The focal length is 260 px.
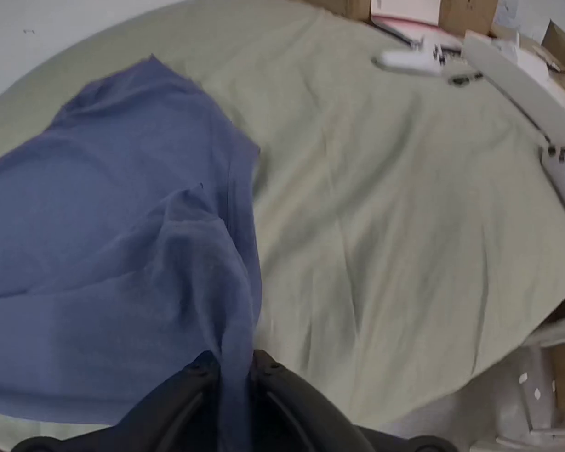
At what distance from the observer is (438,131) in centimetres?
24.1

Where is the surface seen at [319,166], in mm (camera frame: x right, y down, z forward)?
(30, -48, 208)

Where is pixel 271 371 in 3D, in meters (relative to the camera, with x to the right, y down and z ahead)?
(-0.002, 0.051, 0.083)

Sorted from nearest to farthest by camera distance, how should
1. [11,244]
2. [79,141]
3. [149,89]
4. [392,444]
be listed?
1. [392,444]
2. [11,244]
3. [79,141]
4. [149,89]

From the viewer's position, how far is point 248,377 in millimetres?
84

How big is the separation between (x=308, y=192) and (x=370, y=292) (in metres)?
0.084

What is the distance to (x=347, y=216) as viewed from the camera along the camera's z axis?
0.183 m

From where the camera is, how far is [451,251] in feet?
0.554

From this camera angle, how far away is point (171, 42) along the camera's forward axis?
0.394 metres

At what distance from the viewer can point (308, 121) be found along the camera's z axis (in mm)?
240

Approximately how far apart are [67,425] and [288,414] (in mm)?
164

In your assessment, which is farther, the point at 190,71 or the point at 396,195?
the point at 190,71

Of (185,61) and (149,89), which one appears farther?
(185,61)

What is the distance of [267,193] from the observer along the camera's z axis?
19.4 centimetres

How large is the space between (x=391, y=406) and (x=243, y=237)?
143 millimetres

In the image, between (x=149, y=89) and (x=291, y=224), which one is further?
(x=149, y=89)

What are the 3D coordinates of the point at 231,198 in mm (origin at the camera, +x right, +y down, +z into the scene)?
(-37, -21, 189)

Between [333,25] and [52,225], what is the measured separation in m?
0.550

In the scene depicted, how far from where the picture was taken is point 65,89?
350mm

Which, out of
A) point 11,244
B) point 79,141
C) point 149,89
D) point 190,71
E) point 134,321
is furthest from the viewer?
point 190,71

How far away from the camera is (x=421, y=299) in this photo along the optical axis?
151mm

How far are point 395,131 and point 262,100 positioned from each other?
0.138m

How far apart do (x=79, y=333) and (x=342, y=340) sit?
0.572ft
